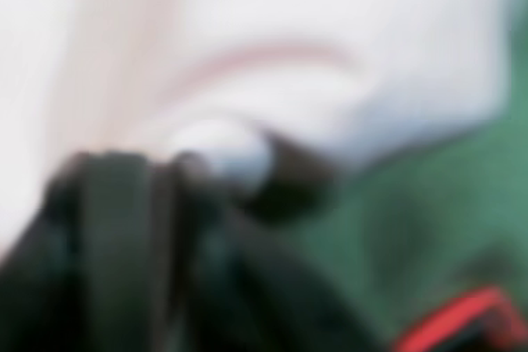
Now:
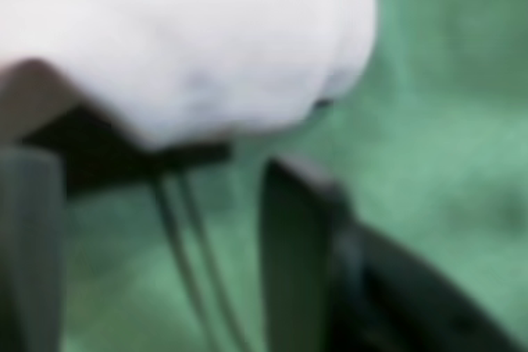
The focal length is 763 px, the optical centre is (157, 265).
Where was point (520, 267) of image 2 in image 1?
out of view
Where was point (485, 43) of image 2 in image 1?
out of view
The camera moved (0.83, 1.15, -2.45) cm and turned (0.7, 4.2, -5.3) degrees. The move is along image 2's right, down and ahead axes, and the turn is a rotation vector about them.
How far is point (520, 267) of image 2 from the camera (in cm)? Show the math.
Match in image 1: out of view, so can't triangulate
Depth ≈ 22.9 cm
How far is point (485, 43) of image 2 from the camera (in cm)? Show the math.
Match in image 1: out of view, so can't triangulate
Depth ≈ 22.7 cm
